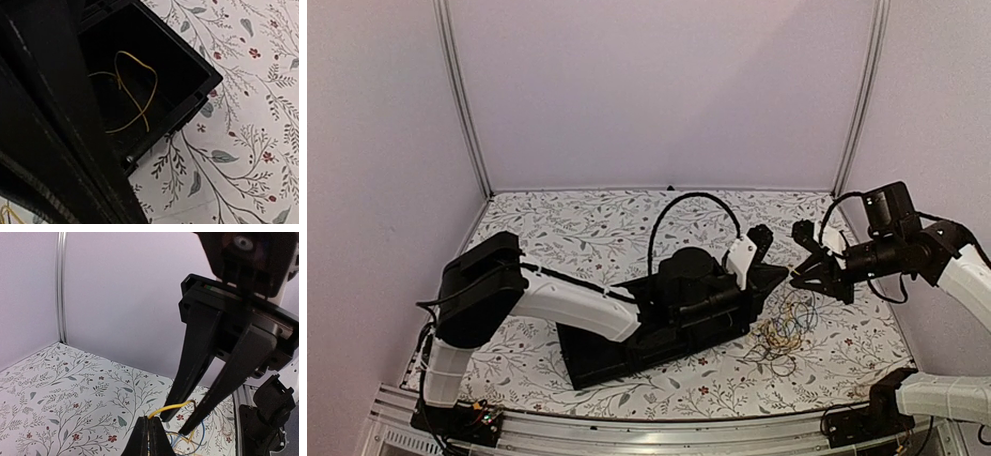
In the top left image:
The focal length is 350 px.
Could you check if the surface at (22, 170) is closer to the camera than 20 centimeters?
Yes
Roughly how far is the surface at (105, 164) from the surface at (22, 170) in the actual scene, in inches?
0.9
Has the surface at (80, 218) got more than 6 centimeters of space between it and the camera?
Yes
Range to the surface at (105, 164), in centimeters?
9.0
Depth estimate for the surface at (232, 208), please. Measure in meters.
0.339
